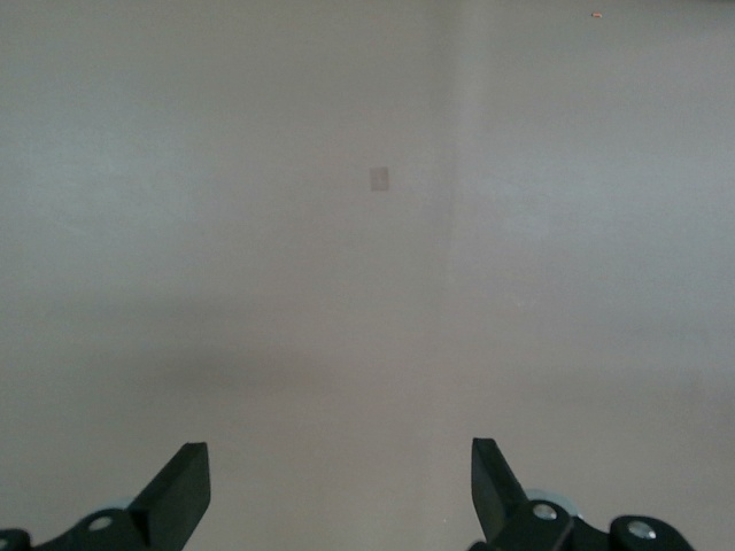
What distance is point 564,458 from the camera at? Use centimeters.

~61.1cm

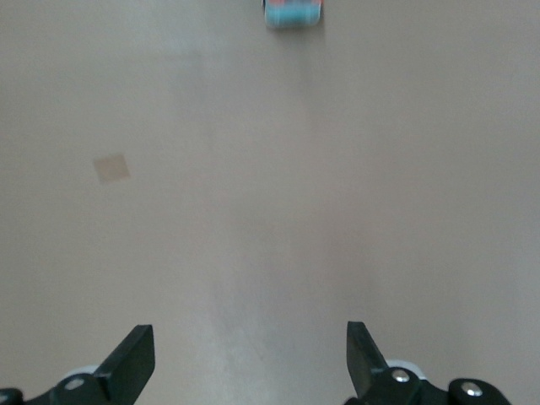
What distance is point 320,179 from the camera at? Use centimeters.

~33.7cm

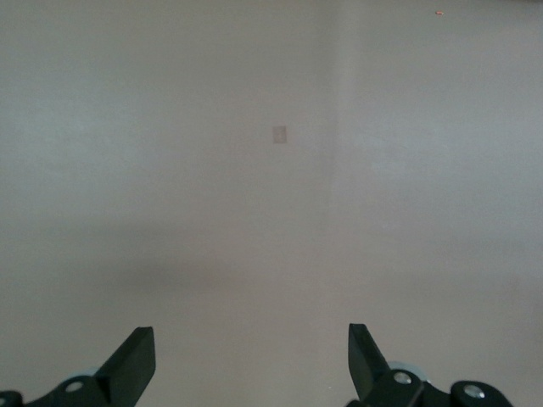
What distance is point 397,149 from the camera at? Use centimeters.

~57.7cm

